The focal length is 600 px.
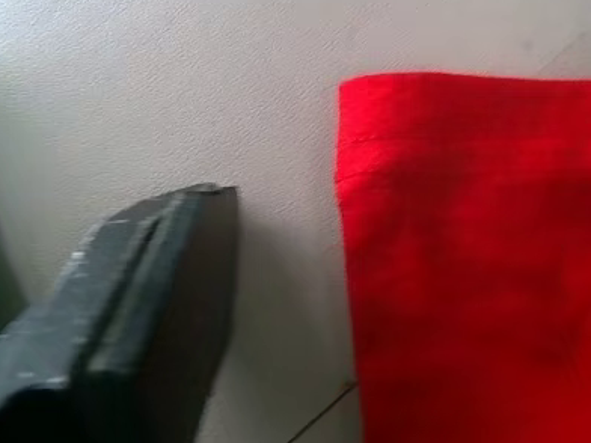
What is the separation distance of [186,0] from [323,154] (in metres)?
0.044

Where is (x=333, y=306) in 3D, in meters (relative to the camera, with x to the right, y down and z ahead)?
(0.007, 0.014, 0.101)

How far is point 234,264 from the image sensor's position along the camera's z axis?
4.14 inches

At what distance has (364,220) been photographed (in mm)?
97

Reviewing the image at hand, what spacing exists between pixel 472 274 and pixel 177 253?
0.049 metres

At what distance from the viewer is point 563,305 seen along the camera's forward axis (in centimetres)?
9.6

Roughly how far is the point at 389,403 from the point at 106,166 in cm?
6.5

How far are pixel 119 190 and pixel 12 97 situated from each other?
0.098 ft

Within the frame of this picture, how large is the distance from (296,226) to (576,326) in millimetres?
51

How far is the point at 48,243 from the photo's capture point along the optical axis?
0.109 metres

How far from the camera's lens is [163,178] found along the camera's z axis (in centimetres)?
11.1

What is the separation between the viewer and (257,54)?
0.117 meters

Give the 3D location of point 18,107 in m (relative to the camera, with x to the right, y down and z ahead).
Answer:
(-0.052, -0.022, 0.118)

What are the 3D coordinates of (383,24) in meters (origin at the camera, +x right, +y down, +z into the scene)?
(0.018, -0.040, 0.118)

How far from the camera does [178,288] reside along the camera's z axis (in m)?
0.072

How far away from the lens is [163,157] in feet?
0.368

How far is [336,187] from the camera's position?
10.5cm
